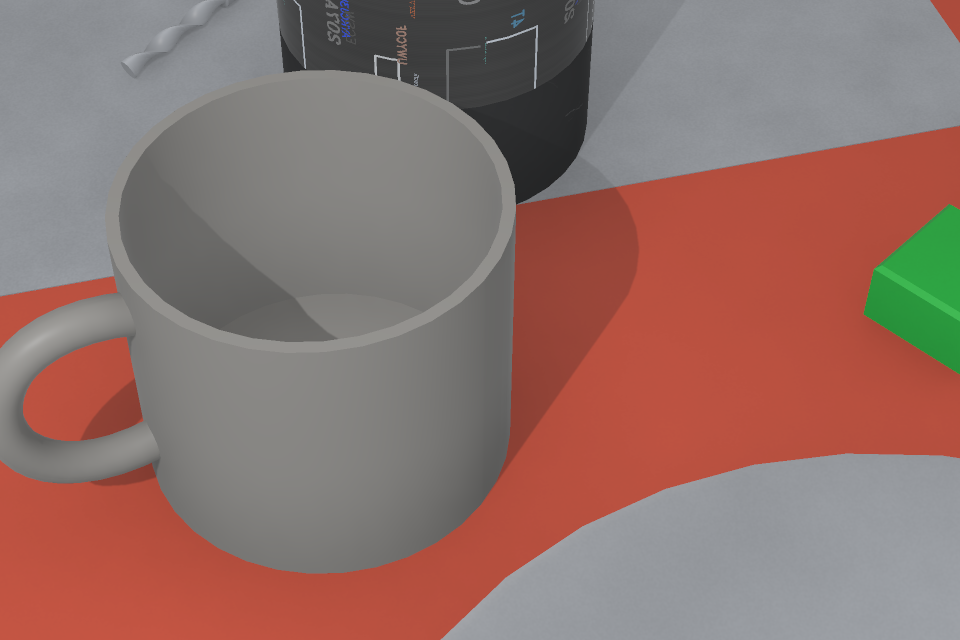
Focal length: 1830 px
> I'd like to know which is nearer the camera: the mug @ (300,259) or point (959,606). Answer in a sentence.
Point (959,606) is nearer the lens.
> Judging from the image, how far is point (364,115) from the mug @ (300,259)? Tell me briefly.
About 5.2cm, straight-line.
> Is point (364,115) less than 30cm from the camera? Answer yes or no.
No
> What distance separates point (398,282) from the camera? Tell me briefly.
Close to 47.8cm.
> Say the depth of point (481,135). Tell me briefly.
About 41.8cm.
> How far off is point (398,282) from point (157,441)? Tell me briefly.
approx 8.4cm
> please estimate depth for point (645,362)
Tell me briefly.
Maybe 47.5cm.
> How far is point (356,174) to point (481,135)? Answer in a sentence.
My estimate is 4.7cm.
